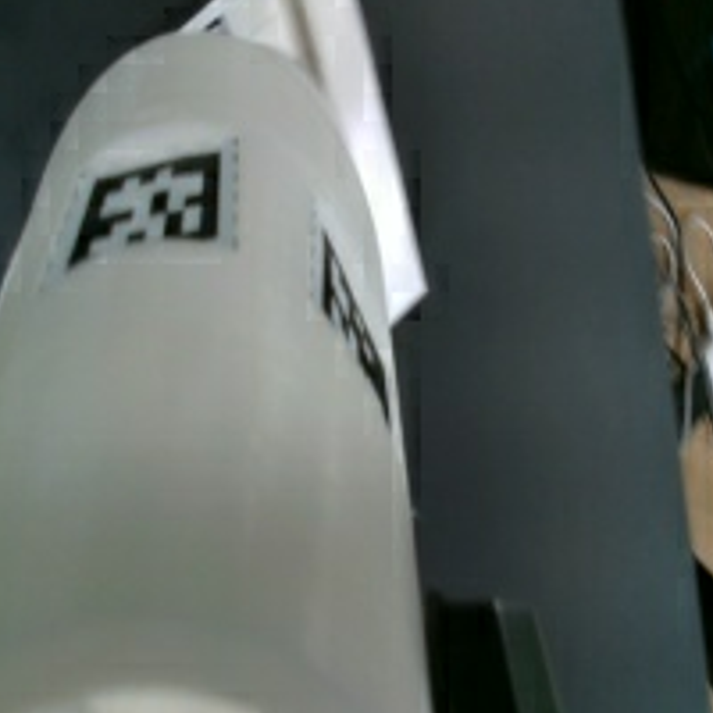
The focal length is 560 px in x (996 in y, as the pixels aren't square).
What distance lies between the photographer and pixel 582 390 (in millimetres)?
349

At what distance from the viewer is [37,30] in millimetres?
255

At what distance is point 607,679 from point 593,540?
6.3 centimetres

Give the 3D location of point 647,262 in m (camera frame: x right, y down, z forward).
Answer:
(0.180, -0.033, 0.346)

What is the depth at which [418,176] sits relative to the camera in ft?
0.999

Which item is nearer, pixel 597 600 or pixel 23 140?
pixel 23 140

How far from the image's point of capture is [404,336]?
0.316m

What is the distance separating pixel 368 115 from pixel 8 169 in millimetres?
165

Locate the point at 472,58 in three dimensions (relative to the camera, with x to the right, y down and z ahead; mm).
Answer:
(63, -90, 302)

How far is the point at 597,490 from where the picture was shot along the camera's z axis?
0.362 m

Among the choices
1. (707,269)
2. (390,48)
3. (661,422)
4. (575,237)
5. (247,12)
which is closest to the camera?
(247,12)

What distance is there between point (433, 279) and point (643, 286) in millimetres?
140

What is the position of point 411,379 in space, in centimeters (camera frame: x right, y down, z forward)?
(3.2, 0.7, 32.1)

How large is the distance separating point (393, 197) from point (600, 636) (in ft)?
0.775

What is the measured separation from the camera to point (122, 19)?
262 millimetres

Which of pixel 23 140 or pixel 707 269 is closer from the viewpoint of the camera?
pixel 23 140

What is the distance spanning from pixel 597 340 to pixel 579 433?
0.035 meters

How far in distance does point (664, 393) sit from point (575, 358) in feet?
0.229

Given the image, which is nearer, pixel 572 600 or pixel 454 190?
pixel 454 190

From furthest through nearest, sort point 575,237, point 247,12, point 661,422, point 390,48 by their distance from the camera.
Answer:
1. point 661,422
2. point 575,237
3. point 390,48
4. point 247,12

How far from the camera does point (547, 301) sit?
1.095 ft

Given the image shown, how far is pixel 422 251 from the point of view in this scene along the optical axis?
12.26 inches

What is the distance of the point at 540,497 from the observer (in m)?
0.353
